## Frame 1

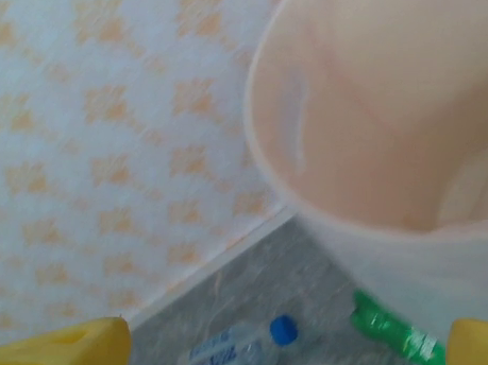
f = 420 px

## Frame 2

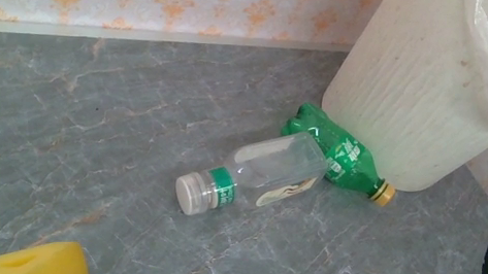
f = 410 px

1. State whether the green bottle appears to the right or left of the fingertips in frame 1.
Right.
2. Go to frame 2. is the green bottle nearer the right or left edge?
Right.
